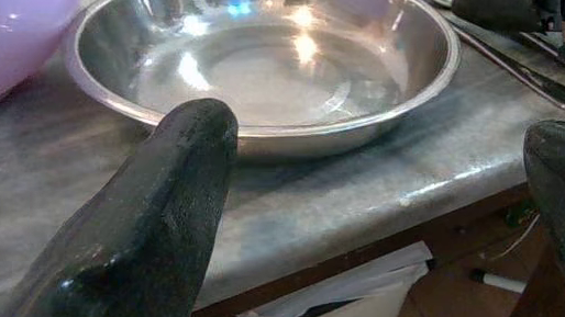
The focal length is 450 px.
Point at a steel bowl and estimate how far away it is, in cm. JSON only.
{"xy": [264, 55], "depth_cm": 22.7}
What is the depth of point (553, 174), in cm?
8.8
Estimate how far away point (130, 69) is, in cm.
18.7
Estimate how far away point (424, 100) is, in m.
0.159
